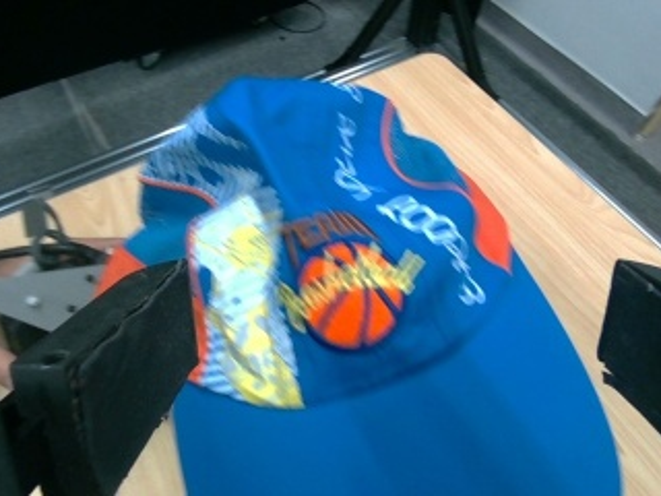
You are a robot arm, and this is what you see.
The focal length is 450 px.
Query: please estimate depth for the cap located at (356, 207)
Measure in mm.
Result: 154 mm
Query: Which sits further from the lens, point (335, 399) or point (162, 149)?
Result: point (162, 149)
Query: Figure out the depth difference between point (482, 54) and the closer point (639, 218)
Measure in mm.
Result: 377 mm
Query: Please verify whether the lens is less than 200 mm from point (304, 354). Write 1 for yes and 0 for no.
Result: 1
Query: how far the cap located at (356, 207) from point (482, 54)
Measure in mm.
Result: 1663 mm
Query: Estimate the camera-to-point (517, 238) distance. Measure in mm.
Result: 449 mm
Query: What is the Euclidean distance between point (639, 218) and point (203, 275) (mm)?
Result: 1381 mm
